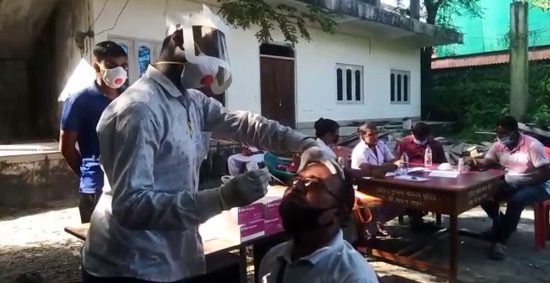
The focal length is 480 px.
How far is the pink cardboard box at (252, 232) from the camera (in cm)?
269.1
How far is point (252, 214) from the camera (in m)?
2.68
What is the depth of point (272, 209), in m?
2.81
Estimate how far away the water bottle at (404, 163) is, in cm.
487.9
